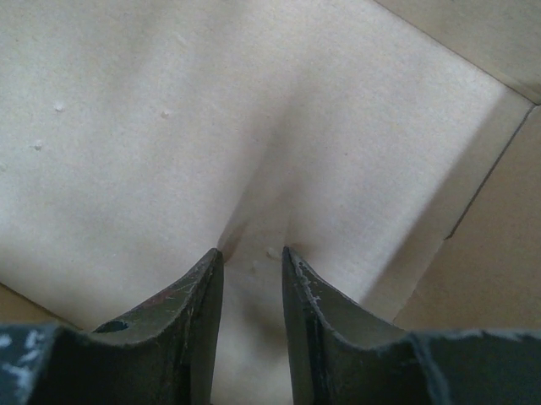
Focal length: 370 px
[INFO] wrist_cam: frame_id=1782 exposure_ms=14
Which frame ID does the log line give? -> The frame ID is 1782.
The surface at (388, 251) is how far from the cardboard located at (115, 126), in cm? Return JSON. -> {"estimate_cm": 12.3}
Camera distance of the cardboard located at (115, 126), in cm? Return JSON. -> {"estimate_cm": 14.7}
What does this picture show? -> It shows my two dark gripper fingers pointing into what looks like an empty cardboard box.
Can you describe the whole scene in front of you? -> I'm looking at a plain, light brown cardboard surface with creases, soft shadows and a few small bumps. Other cardboard panels meet it along the edges, like the inside of a box. My two dark gripper fingers reach in from the bottom, with nothing held between them.
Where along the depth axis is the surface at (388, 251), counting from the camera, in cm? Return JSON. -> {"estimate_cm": 15.2}
